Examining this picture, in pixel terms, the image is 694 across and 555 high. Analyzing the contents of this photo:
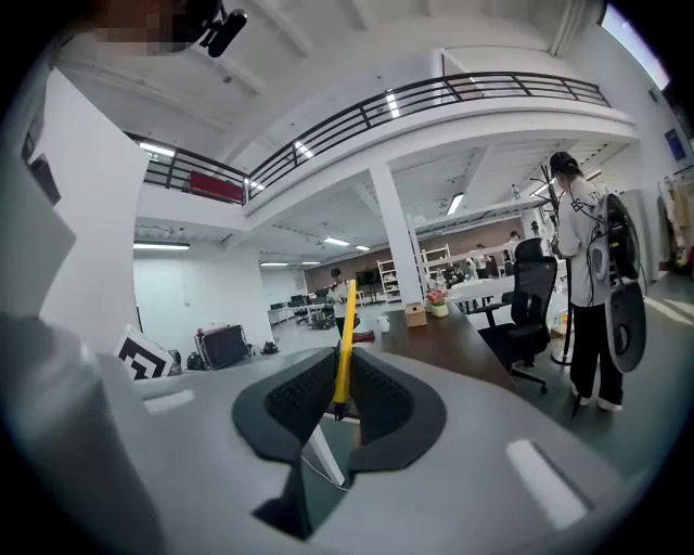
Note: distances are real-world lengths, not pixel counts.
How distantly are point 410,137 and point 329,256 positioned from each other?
4599 millimetres

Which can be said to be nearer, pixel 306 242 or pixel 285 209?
pixel 285 209

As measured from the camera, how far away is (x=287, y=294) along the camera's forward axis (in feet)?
18.50

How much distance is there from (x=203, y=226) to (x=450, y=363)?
10.130 ft

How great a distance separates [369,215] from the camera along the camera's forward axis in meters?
3.67

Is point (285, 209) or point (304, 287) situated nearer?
point (285, 209)

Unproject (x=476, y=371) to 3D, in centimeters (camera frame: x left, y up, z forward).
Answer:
(-43.6, -33.2, 40.9)

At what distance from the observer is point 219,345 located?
2.29 m

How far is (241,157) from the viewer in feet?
13.52

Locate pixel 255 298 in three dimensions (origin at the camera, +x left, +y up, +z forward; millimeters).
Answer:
(2266, -655, 3726)

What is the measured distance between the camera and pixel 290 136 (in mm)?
4046

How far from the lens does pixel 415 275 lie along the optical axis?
58.92 inches

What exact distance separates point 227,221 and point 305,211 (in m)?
1.36

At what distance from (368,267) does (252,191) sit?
13.989 feet

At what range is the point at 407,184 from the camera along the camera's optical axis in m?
2.51

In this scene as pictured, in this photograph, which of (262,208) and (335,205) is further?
(335,205)

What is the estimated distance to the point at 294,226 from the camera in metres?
3.41
